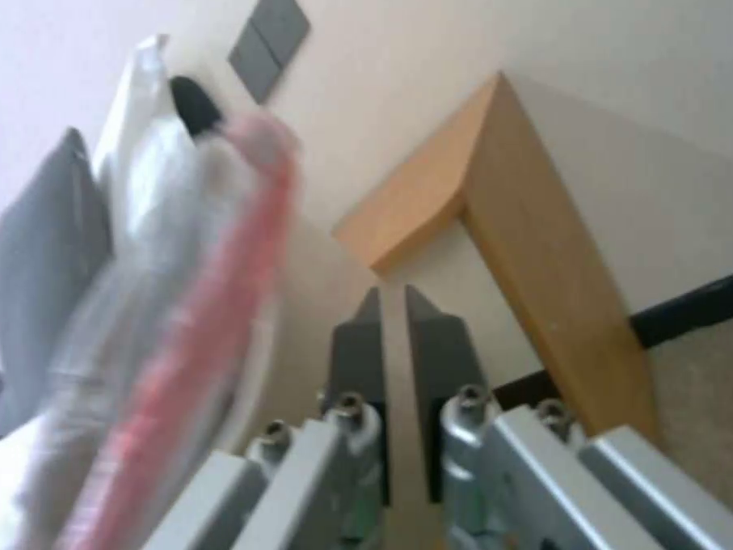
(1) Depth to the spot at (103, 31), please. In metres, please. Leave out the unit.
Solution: 0.857
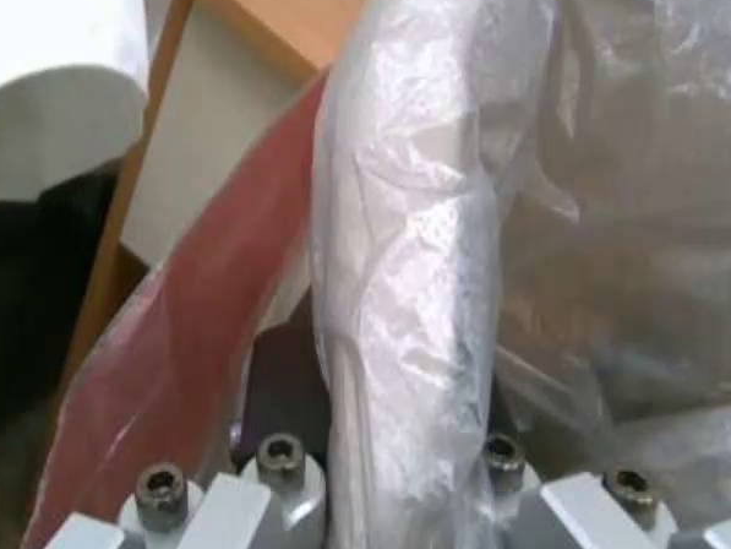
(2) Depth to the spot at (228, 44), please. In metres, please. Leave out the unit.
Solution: 0.370
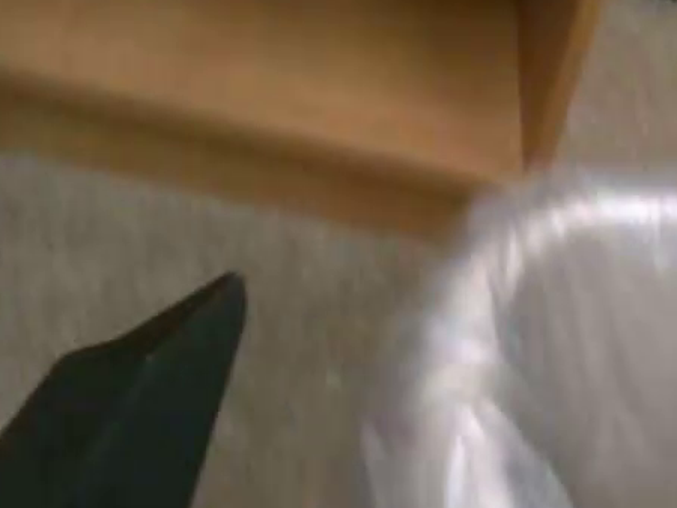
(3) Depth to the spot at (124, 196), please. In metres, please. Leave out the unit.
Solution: 0.496
